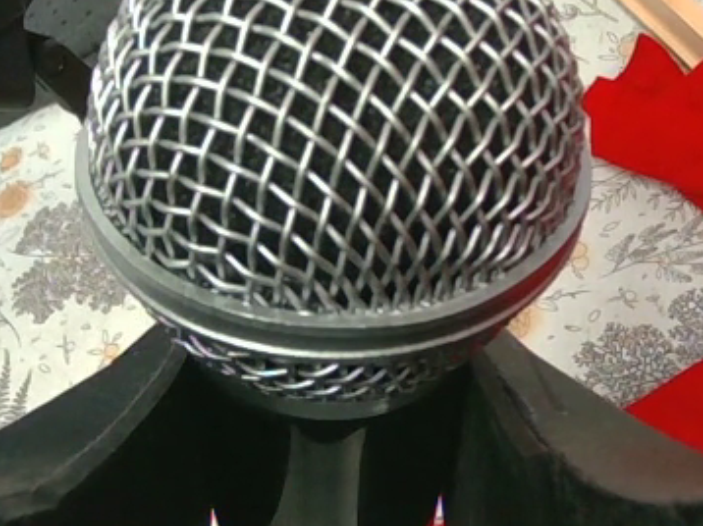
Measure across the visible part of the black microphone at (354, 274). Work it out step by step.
Real size: about 4.4 cm
Edge pixels: (116, 274), (556, 274)
Size in pixels = 556 - 116 = 440 px
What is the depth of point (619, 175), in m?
0.452
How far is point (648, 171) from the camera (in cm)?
42.7
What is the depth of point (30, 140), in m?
0.636
